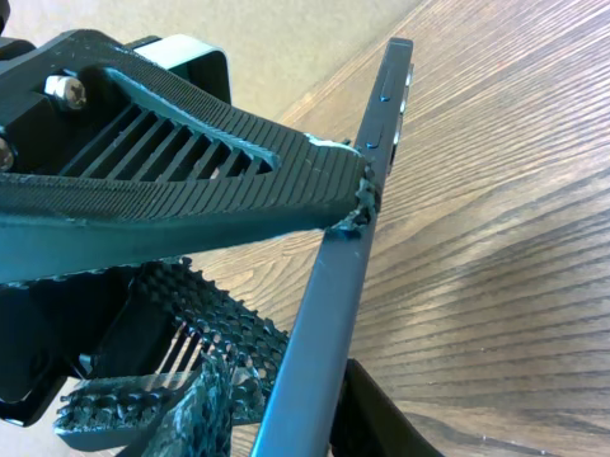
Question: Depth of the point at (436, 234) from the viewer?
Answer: Roughly 25.9 cm.

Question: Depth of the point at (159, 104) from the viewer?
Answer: Roughly 8.2 cm.

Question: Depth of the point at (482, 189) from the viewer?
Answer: Roughly 24.7 cm.

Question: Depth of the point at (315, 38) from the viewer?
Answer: Roughly 47.1 cm.

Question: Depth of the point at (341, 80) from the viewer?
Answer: Roughly 47.3 cm.

